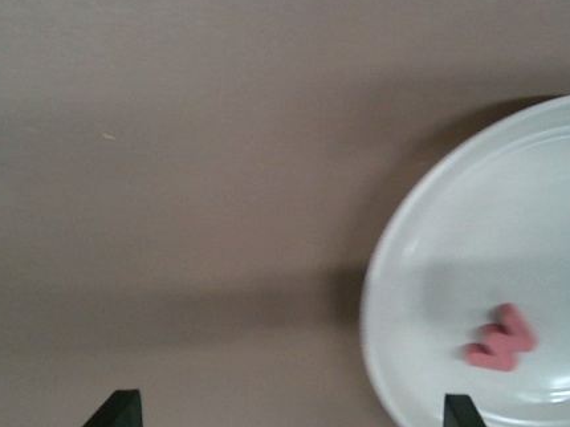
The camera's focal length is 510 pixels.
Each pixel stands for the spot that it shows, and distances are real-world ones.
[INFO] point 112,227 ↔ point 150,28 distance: 3.6 inches.
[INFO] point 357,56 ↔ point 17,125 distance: 6.0 inches.
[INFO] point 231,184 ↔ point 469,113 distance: 4.3 inches.
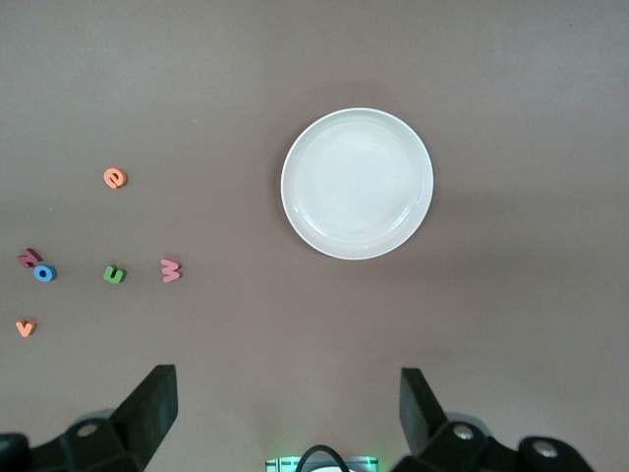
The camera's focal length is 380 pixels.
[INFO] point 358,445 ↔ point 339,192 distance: 17.5 inches.
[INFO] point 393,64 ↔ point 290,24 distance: 5.3 inches.
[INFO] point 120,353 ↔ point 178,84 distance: 16.4 inches.
